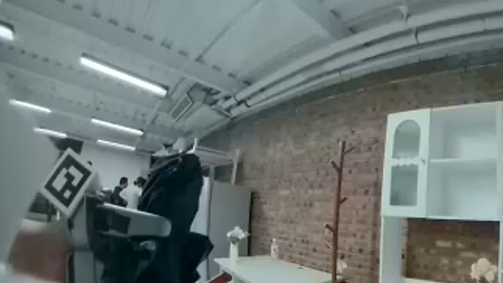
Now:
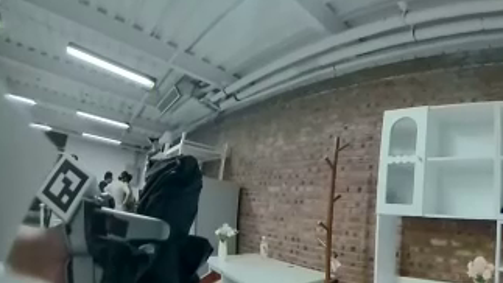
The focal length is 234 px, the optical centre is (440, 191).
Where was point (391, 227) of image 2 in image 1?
[396, 229]
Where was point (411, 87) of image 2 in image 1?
[416, 90]
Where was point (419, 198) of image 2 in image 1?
[423, 199]
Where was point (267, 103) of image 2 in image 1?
[276, 109]
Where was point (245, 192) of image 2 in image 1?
[256, 195]
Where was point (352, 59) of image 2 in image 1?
[358, 64]
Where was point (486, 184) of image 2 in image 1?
[490, 185]
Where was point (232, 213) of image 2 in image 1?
[244, 216]
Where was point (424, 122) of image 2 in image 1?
[427, 124]
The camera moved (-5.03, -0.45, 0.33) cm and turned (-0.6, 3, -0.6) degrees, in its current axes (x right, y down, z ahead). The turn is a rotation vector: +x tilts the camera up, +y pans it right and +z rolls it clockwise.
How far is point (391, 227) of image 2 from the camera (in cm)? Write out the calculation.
Match in image 1: (396, 229)
Lens distortion: small
With the camera's turn undone = (396, 229) rotated by (0.6, -3, 0.6) degrees = (383, 226)
Parallax in x = 383 - 391 = -8 px, too small to triangulate
Depth by eye ≈ 151.1 cm
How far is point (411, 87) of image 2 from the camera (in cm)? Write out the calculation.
Match in image 1: (416, 90)
Lens distortion: too large to triangulate
Depth by eye ≈ 177.5 cm
